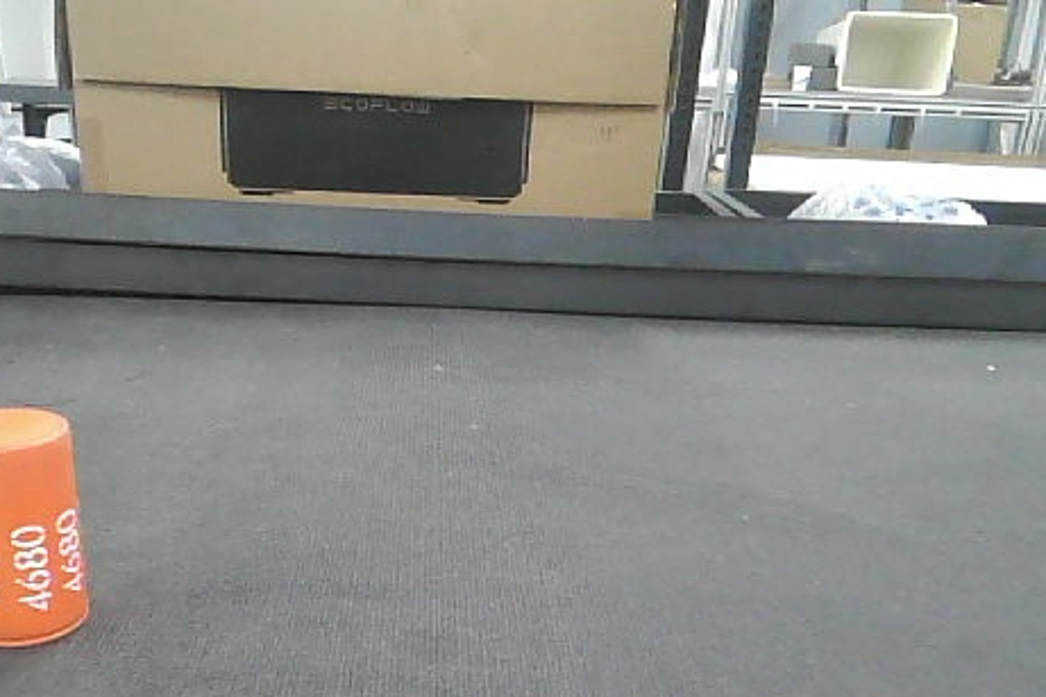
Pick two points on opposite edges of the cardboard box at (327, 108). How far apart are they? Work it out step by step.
Actual size ≈ 47.1 cm
Edges: (78, 108), (663, 108)
Size in pixels = 663 - 78 = 585 px
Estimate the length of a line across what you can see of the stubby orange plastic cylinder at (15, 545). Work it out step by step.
Actual size ≈ 9.0 cm
Edges: (0, 408), (27, 645)
Size in pixels = sqrt((27 - 0)^2 + (645 - 408)^2) = 239 px
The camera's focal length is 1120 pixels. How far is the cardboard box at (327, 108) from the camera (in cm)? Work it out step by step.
Distance from the camera = focal length * actual size / size in pixels = 1120 * 47.1 / 585 = 90.2 cm
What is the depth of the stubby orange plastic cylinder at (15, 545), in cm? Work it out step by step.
Distance from the camera = focal length * actual size / size in pixels = 1120 * 9.0 / 239 = 42.2 cm
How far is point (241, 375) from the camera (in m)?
0.746
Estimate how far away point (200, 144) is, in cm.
90.5
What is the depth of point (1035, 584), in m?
0.511
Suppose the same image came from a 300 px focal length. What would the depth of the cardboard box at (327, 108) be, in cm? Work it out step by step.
Distance from the camera = focal length * actual size / size in pixels = 300 * 47.1 / 585 = 24.2 cm
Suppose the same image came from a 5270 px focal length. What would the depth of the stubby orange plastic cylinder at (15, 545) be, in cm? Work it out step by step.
Distance from the camera = focal length * actual size / size in pixels = 5270 * 9.0 / 239 = 198.5 cm
